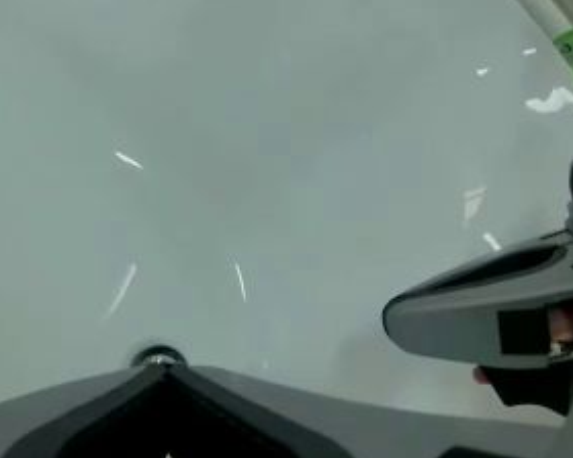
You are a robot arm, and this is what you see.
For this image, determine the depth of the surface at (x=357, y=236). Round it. 0.37 meters
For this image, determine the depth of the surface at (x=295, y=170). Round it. 0.37 meters
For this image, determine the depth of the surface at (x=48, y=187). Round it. 0.28 meters
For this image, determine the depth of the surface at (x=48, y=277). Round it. 0.25 meters
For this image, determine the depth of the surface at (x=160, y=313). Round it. 0.32 meters
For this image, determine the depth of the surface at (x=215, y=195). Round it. 0.39 meters
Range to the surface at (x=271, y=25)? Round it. 0.29 meters
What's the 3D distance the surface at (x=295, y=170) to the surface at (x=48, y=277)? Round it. 0.30 meters
